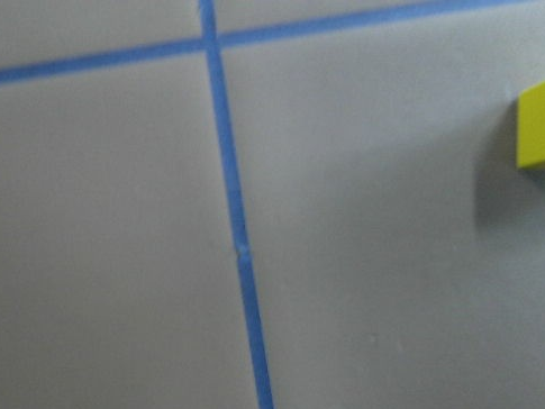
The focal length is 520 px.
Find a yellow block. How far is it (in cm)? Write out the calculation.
Pixel: (539, 134)
Edge pixels: (537, 84), (537, 169)
Size in pixels = 169 - 84 = 85 px
True size ≈ 5.2 cm
Distance from the camera = focal length * true size / size in pixels = 520 * 5.2 / 85 = 31.8 cm
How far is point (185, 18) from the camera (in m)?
0.337
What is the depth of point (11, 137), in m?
0.338
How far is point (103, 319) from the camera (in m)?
0.341
